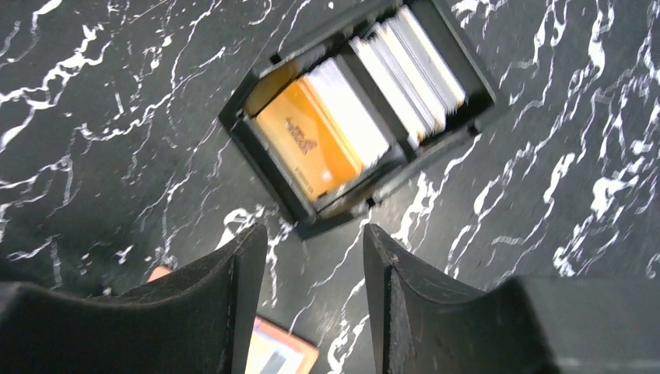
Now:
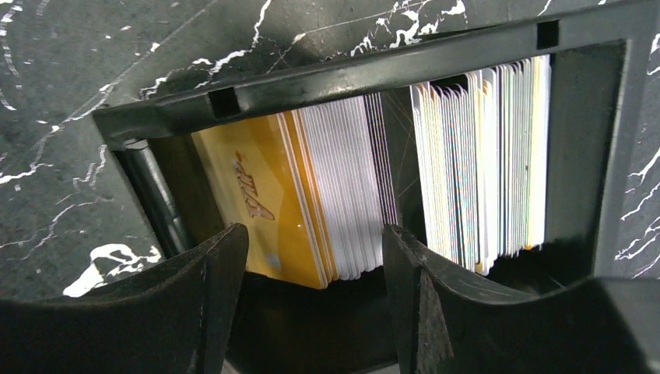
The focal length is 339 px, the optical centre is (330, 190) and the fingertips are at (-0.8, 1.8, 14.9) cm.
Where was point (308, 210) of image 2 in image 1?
[332, 128]
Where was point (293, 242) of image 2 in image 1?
[331, 152]
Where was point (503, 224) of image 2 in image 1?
[437, 92]
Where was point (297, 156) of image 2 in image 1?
[315, 101]
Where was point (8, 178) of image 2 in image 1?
[177, 185]
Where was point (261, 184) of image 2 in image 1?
[304, 127]
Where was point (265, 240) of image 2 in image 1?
[317, 164]
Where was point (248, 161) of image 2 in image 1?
[293, 118]
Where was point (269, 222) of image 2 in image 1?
[315, 149]
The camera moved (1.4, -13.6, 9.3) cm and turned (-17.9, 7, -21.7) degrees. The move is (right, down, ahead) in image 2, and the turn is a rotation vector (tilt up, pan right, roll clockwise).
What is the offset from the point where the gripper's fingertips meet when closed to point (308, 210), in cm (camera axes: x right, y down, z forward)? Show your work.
In image 1: (332, 128)
Lens distortion: small
Without the rotation = (332, 128) rotated by (17.9, -7, 21.7) degrees = (336, 8)
Disparity in y = 8 − 210 = -202 px
Pixels from centre = 8 − 190 = -182 px
Depth = (focal length × move down − pixels from centre × move ahead) / disparity = (339 × (-13.6) − (-182) × 9.3) / (-202) = (-4610.4 − (-1692.6)) / (-202) = -2917.8 / (-202) = 14.4 cm
Right of the camera = (x − centre x) × depth / focal length = (308 − 330) × 14.4 / 339 = -0.9 cm
Down from the camera = (y − centre y) × depth / focal length = (210 − 190) × 14.4 / 339 = 0.8 cm
Offset = (right, down, depth) − fingertips = (-0.9, 0.8, 14.4) − (-0.8, 1.8, 14.9) = (-0.1, -1.0, -0.5) cm
Is that point where the fingertips would close? yes
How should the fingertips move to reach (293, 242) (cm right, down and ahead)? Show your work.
In image 1: (331, 152)
Lens distortion: small
Without the rotation = (331, 152) rotated by (17.9, -7, 21.7) degrees = (325, 34)
Disparity in y = 34 − 242 = -208 px
Pixels from centre = 34 − 190 = -156 px
Depth = (focal length × move down − pixels from centre × move ahead) / disparity = (339 × (-13.6) − (-156) × 9.3) / (-208) = (-4610.4 − (-1450.8)) / (-208) = -3159.6 / (-208) = 15.2 cm
Right of the camera = (x − centre x) × depth / focal length = (293 − 330) × 15.2 / 339 = -1.7 cm
Down from the camera = (y − centre y) × depth / focal length = (242 − 190) × 15.2 / 339 = 2.3 cm
Offset = (right, down, depth) − fingertips = (-1.7, 2.3, 15.2) − (-0.8, 1.8, 14.9) = (-0.9, 0.5, 0.3) cm
Is that point where the fingertips would close? yes
